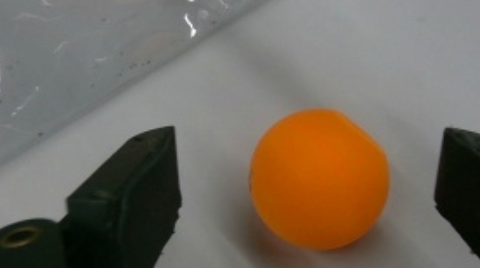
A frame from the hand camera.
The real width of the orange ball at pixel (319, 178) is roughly 3.8 cm.
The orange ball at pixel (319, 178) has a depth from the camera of 9.4 cm.
